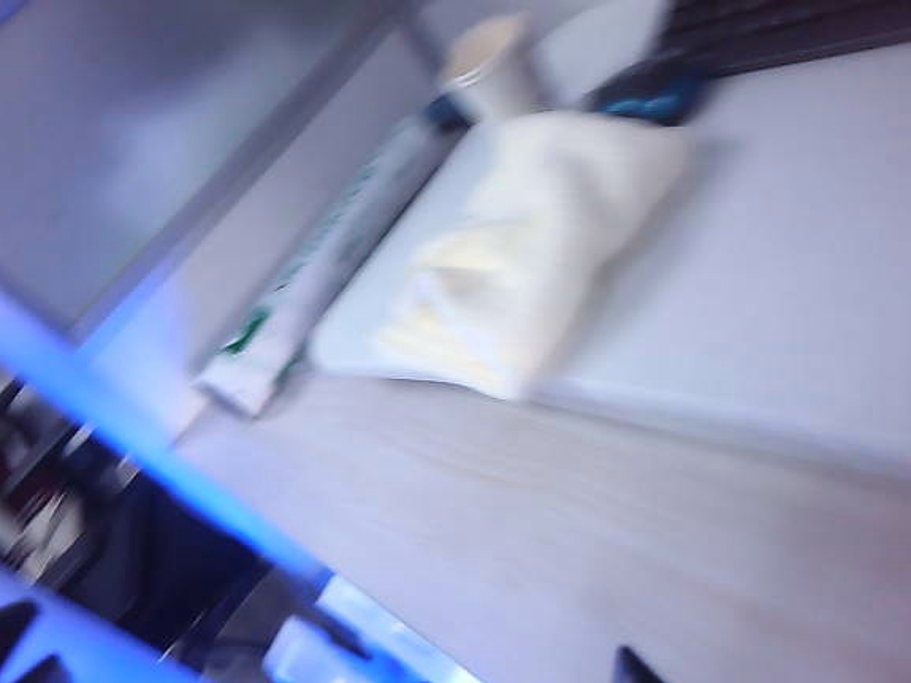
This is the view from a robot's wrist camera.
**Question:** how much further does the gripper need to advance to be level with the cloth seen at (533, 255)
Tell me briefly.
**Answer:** 33.7 cm in the pointing direction.

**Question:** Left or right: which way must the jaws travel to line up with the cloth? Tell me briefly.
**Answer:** Looks like right.

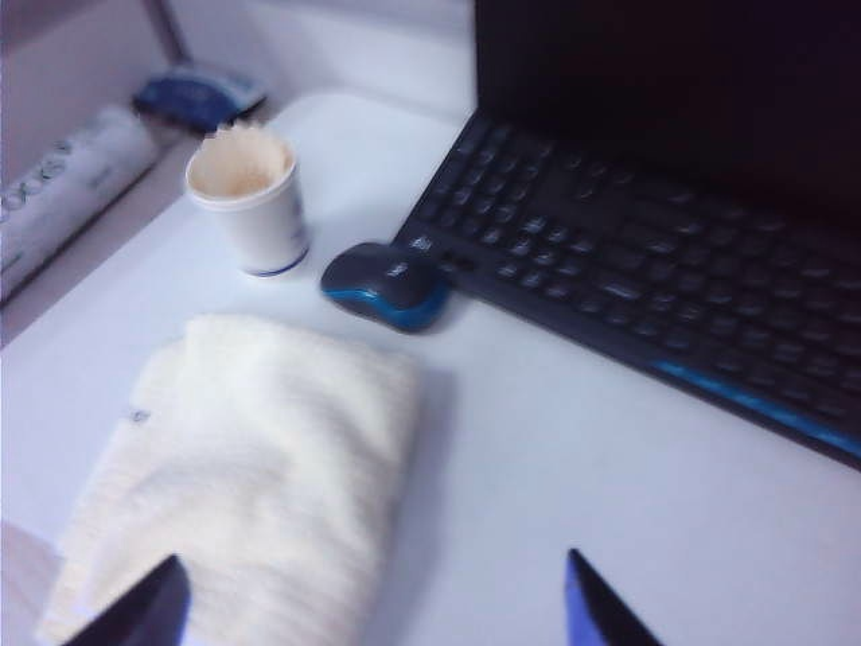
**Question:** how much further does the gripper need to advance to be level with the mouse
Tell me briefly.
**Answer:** 29.8 cm in the pointing direction.

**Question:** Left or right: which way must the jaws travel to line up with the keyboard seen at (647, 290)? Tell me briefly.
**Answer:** Looks like right.

